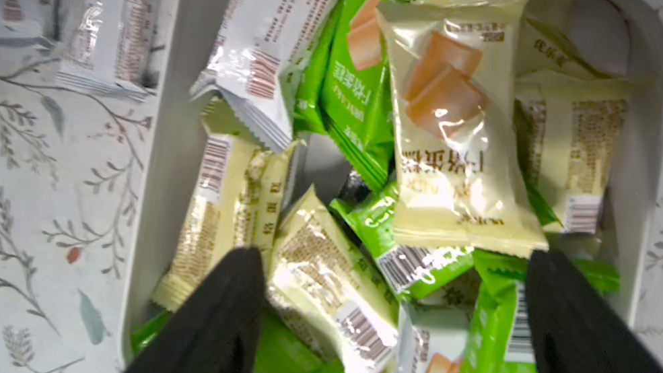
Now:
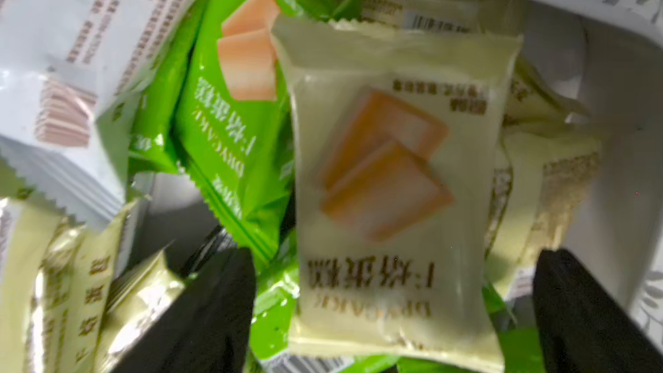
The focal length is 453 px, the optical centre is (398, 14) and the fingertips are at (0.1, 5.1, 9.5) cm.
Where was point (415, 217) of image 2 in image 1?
[467, 117]
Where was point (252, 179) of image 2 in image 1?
[368, 122]
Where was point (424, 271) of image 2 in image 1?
[477, 159]
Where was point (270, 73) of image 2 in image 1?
[378, 45]
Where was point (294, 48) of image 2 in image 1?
[388, 15]
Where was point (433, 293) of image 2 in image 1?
[484, 176]
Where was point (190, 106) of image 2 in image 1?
[331, 83]
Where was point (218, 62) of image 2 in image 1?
[347, 48]
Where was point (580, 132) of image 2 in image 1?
[608, 82]
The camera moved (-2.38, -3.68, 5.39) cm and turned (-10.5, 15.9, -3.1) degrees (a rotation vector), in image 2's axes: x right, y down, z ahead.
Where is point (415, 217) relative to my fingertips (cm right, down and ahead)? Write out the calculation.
Match in image 1: (467, 117)
Lens distortion: small
Corrected for the turn = (467, 117) rotated by (10.5, -15.9, 3.1) degrees = (337, 32)
Parallax in y = 32 - 217 = -185 px
Pixels from centre = 32 - 14 = 18 px
Depth = (focal length * move down - pixels from centre * move ahead) / parallax = (453 * (-3.68) - 18 * 5.39) / (-185) = (-1667.04 - 97.02) / (-185) = -1764.06 / (-185) = 9.5 cm
Right of the camera: about 0.4 cm
Down from the camera: about 4.0 cm
Offset = (right, down, depth) - fingertips = (0.4, 4.0, 9.5) - (0.1, 5.1, 9.5) = (0.3, -1.1, 0.0) cm
Between the fingers? maybe
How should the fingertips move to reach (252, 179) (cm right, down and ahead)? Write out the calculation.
Match in image 1: (368, 122)
Lens distortion: small
Corrected for the turn = (368, 122) rotated by (10.5, -15.9, 3.1) degrees = (234, 35)
Parallax in y = 35 - 179 = -144 px
Pixels from centre = 35 - 14 = 21 px
Depth = (focal length * move down - pixels from centre * move ahead) / parallax = (453 * (-3.68) - 21 * 5.39) / (-144) = (-1667.04 - 113.19) / (-144) = -1780.23 / (-144) = 12.4 cm
Right of the camera: about -4.0 cm
Down from the camera: about 4.2 cm
Offset = (right, down, depth) - fingertips = (-4.0, 4.2, 12.4) - (0.1, 5.1, 9.5) = (-4.1, -0.9, 2.9) cm
Between the fingers? no
